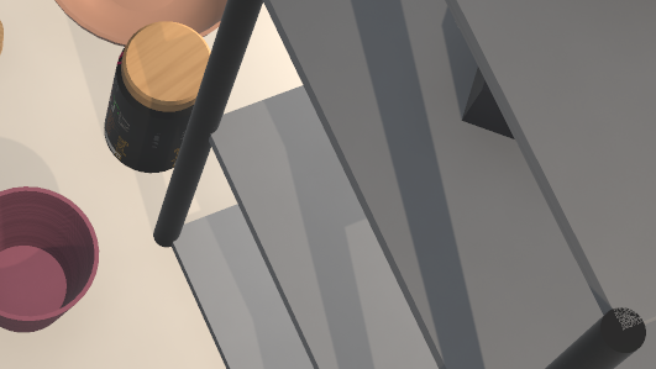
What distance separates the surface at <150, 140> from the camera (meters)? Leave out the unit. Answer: 1.33
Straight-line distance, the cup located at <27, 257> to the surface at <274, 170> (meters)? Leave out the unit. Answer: 0.25
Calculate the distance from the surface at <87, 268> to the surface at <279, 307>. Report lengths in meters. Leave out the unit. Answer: 0.14
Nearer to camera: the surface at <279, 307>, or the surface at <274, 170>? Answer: surface at <274, 170>
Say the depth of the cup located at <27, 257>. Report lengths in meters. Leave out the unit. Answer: 1.36
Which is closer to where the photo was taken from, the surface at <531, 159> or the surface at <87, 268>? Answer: surface at <531, 159>
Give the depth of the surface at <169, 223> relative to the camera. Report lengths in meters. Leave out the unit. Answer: 1.34
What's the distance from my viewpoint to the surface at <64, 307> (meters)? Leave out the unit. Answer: 1.27
